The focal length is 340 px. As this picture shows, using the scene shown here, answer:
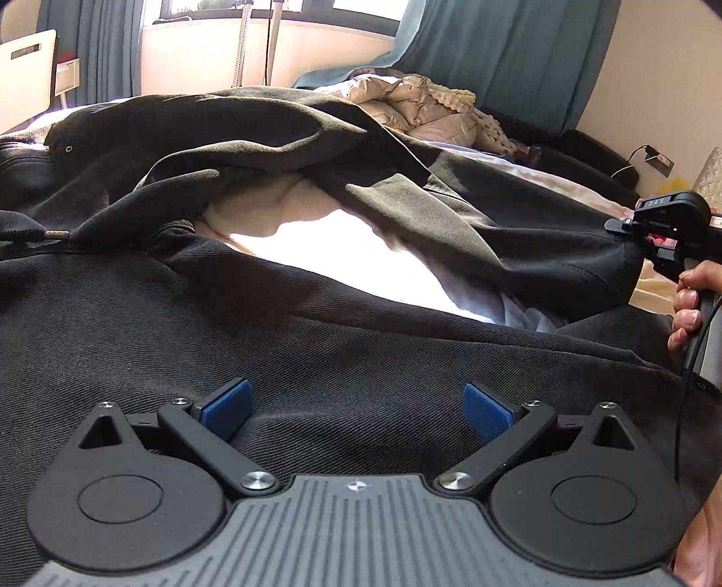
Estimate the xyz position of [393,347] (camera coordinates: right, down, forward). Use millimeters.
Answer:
(19, 24, 174)

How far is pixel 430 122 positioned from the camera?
1.07m

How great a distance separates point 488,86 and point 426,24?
1.488 ft

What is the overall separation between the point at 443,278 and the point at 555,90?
1.92 metres

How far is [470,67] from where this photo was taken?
1.29 metres

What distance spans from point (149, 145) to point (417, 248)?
0.28 m

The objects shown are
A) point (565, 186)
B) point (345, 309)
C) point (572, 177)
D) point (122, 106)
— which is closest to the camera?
point (345, 309)

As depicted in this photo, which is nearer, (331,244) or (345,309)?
(345,309)

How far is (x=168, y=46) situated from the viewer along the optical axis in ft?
3.50

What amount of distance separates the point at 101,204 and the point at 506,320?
362mm

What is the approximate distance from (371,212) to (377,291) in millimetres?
102

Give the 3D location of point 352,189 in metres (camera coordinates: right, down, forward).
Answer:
(-0.004, -0.109, 0.317)

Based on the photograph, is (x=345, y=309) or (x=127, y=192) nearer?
(x=345, y=309)

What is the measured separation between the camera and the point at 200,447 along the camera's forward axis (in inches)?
2.80

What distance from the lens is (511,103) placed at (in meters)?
1.45

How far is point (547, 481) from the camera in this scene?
0.05 m

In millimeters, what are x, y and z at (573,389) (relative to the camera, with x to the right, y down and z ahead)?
(133, 54, 172)

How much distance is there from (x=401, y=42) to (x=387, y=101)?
0.45 metres

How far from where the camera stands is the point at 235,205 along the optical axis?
273 mm

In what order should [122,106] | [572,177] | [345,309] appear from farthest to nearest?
[572,177] > [122,106] > [345,309]

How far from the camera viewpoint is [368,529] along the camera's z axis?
48mm

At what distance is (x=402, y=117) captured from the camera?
1068 mm

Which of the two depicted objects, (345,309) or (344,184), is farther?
(344,184)
